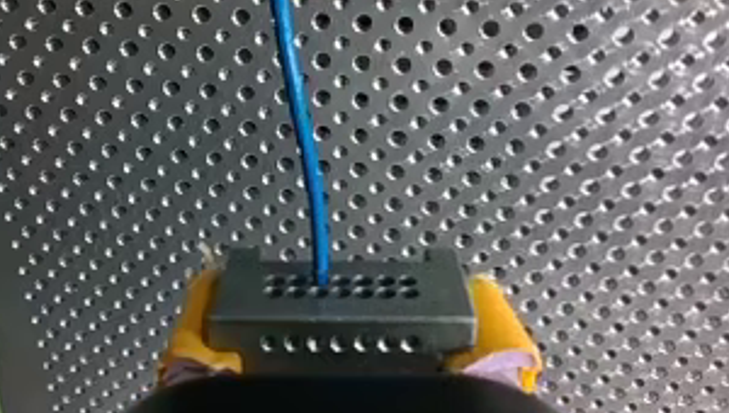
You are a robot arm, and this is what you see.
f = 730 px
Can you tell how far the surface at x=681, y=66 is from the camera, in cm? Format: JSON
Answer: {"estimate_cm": 34.8}
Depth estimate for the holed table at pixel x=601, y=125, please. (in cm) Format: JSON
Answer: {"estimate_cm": 36.7}
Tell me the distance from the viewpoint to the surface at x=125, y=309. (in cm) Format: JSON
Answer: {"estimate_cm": 46.4}
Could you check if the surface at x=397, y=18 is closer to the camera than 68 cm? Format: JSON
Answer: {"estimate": true}
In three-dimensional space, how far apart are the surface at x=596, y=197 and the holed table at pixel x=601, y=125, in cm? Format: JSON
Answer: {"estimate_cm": 4.2}
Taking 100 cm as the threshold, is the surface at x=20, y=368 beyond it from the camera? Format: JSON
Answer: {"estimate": false}
